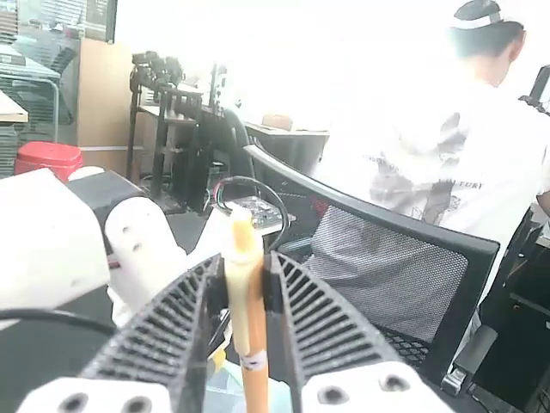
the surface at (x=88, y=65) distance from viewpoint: 2.17 m
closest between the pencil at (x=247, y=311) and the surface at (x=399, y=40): the pencil at (x=247, y=311)
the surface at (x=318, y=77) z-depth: 2.49 m
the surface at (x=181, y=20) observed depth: 2.54 m
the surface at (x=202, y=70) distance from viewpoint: 2.50 m
